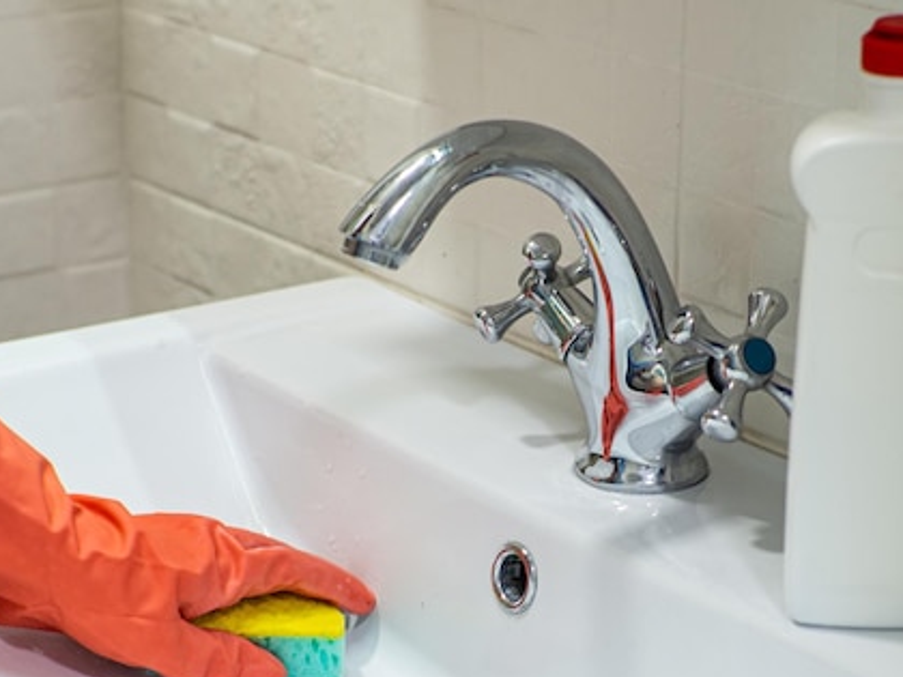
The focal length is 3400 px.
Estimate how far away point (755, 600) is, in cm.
144.3
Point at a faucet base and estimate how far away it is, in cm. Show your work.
Location: (643, 471)
Endpoints: (577, 473), (706, 471)
Size in the image = √((706 − 577)² + (473 − 471)²) = 129 px
Physical size ≈ 5.9 cm
Depth = focal length × physical size / size in the image = 3400 × 5.9 / 129 = 155.5 cm
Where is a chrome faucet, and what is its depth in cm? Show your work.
Location: (596, 327)
Endpoints: (424, 147), (738, 435)
Size in the image = √((738 − 424)² + (435 − 147)²) = 426 px
Physical size ≈ 19.1 cm
Depth = focal length × physical size / size in the image = 3400 × 19.1 / 426 = 152.4 cm
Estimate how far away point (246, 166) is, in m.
1.923
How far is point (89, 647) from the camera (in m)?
1.508
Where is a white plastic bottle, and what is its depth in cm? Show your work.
Location: (897, 355)
Endpoints: (893, 626), (901, 16)
Size in the image = √((901 − 893)² + (626 − 16)²) = 610 px
Physical size ≈ 24.6 cm
Depth = focal length × physical size / size in the image = 3400 × 24.6 / 610 = 137.1 cm
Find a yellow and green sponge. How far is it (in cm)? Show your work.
Location: (289, 635)
Endpoints: (196, 617), (342, 656)
Size in the image = √((342 − 196)² + (656 − 617)²) = 151 px
Physical size ≈ 6.9 cm
Depth = focal length × physical size / size in the image = 3400 × 6.9 / 151 = 155.4 cm
